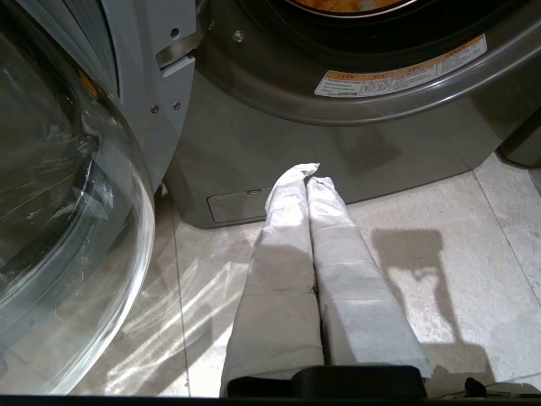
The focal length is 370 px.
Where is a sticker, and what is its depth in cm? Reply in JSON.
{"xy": [342, 85], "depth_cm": 48.3}
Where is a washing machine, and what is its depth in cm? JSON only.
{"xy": [385, 92], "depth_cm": 51.9}
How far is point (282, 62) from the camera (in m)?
0.42
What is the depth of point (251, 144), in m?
0.51
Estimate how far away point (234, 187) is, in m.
0.60
